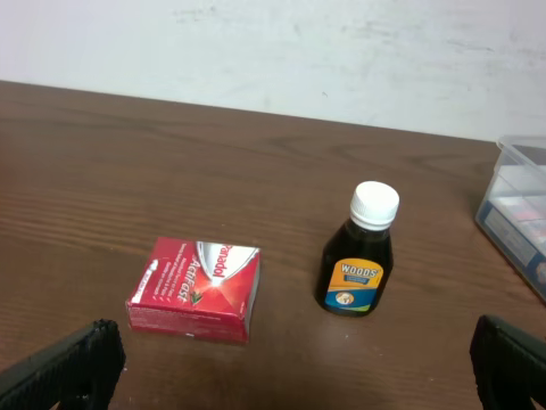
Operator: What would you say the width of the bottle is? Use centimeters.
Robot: 4.6
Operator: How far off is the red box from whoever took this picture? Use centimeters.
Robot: 26.1
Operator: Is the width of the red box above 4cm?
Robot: yes
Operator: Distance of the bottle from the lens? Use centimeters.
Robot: 26.3
